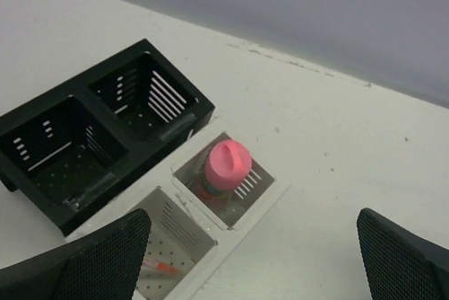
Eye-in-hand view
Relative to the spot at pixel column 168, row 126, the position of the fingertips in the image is lower.
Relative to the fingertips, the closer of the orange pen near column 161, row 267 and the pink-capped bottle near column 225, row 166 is the pink-capped bottle.
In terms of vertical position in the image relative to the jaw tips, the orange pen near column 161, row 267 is further down.
